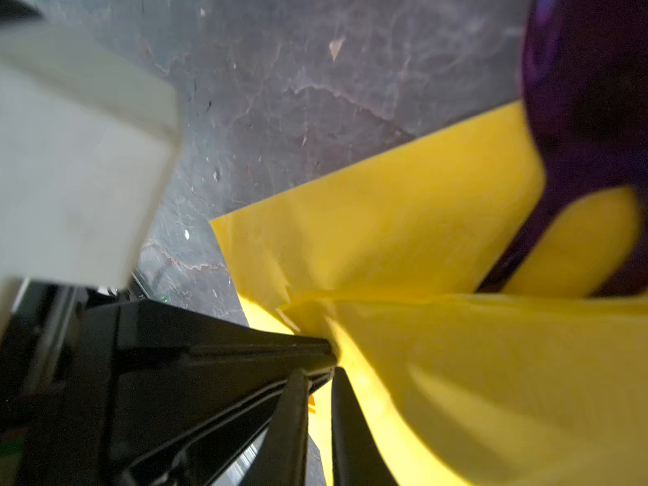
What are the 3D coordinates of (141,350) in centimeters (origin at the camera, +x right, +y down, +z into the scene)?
(-5.6, 3.1, 8.3)

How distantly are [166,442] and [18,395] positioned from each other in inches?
1.53

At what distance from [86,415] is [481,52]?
123 mm

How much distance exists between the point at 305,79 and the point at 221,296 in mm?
149

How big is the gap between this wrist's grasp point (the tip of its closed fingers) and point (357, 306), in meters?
0.030

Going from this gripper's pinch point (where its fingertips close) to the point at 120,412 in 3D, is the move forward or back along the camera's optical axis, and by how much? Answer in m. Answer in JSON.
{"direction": "back", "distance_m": 0.027}

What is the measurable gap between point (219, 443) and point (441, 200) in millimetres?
117

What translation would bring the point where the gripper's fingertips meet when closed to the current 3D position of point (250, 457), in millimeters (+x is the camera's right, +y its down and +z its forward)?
(-65, 137, 160)

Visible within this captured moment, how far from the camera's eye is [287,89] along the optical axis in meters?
0.098

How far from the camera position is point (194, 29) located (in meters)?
0.122

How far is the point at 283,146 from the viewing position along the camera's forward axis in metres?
0.108

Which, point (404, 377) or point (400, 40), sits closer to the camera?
point (400, 40)

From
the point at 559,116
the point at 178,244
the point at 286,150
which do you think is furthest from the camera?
the point at 178,244

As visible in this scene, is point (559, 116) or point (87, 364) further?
point (87, 364)

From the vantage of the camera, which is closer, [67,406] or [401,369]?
[67,406]

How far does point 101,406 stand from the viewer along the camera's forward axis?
6.9 cm

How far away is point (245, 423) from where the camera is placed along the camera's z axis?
0.368 ft

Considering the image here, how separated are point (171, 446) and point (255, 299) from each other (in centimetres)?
8.6

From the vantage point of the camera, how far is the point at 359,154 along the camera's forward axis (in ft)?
0.285

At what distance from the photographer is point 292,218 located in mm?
117

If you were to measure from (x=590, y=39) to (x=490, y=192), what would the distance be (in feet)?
0.097

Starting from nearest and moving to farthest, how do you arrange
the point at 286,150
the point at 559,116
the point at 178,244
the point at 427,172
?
the point at 559,116, the point at 427,172, the point at 286,150, the point at 178,244

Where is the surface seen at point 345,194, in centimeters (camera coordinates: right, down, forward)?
(0.7, -1.6, 9.5)

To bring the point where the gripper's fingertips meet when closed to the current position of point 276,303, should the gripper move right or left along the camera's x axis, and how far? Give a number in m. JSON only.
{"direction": "left", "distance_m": 0.022}

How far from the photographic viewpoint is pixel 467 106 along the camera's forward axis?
2.53 inches

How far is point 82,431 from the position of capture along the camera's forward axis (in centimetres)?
6.5

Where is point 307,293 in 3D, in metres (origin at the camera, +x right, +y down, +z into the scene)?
(-0.008, 0.021, 0.124)
